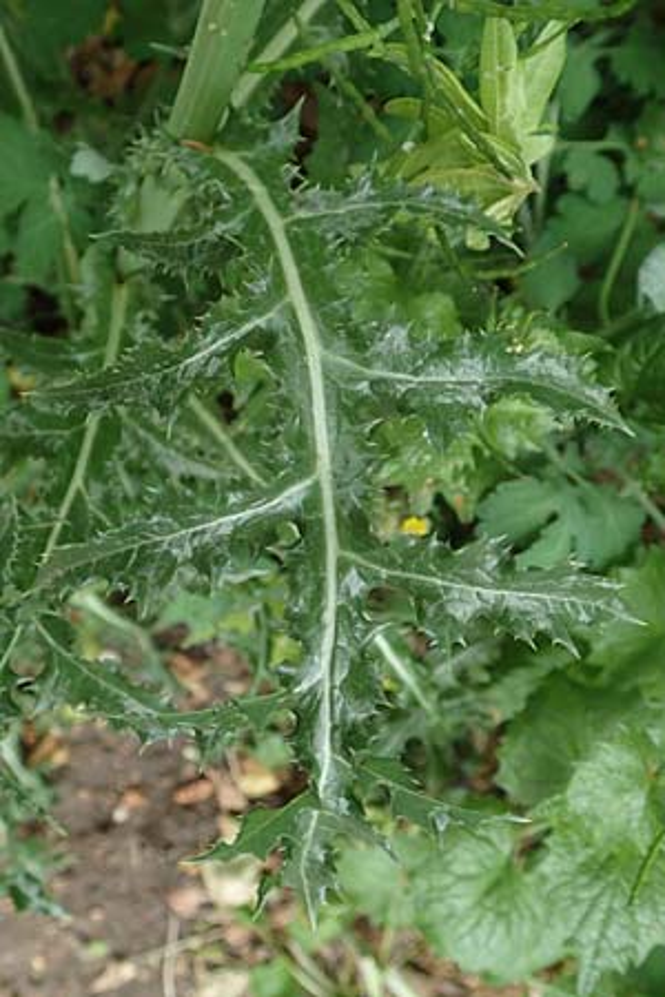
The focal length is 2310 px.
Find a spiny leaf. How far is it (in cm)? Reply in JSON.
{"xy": [479, 375], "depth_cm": 58.9}
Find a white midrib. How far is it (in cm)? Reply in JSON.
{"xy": [322, 448], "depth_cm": 59.9}
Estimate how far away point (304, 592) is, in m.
0.589
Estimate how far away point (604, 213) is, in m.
0.773
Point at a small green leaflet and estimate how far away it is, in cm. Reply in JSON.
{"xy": [561, 521], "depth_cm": 74.6}
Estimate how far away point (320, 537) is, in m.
0.592
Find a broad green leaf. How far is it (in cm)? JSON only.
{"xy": [488, 907], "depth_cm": 79.7}
